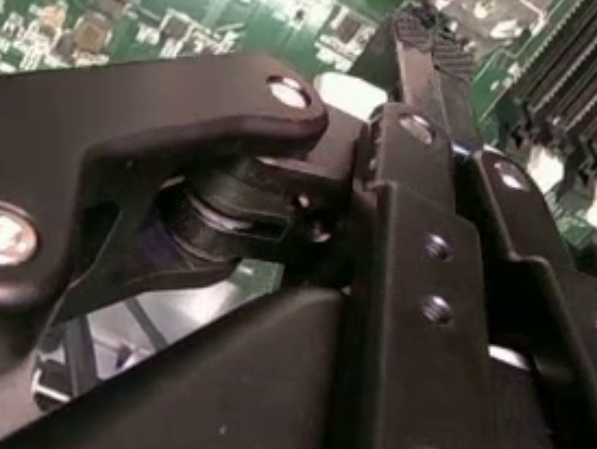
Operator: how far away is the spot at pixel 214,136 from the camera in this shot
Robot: 0.101 m.
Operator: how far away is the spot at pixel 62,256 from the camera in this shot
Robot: 0.074 m.
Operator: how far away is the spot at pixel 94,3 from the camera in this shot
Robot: 0.199 m.
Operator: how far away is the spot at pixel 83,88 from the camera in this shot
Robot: 0.094 m.
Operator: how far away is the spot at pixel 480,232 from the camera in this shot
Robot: 0.114 m.
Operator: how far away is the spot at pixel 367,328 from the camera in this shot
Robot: 0.080 m.
